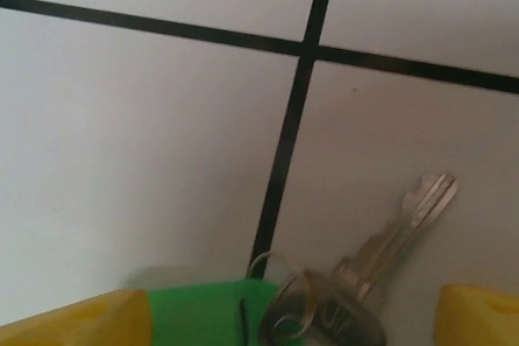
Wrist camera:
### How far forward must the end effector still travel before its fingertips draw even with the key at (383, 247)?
0.9 cm

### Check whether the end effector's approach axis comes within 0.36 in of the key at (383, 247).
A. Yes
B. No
B

